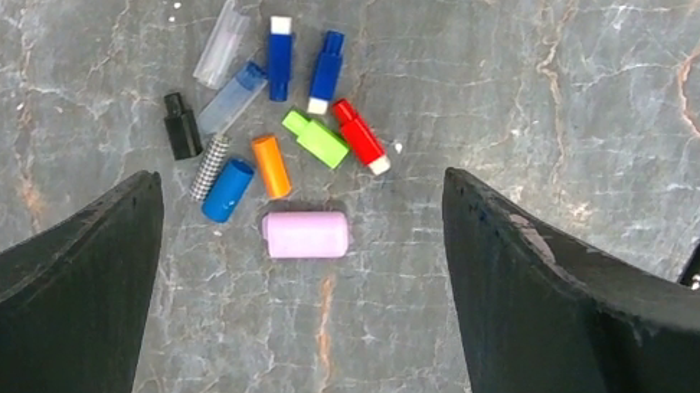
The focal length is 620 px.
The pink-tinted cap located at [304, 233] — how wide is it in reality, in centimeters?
2.3 centimeters.
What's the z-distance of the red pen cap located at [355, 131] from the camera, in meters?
0.304 meters.
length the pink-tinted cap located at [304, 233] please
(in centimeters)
4.2 centimeters.
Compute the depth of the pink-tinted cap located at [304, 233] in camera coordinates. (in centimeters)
31.1 centimeters.
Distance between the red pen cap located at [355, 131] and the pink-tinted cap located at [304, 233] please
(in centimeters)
5.7 centimeters.
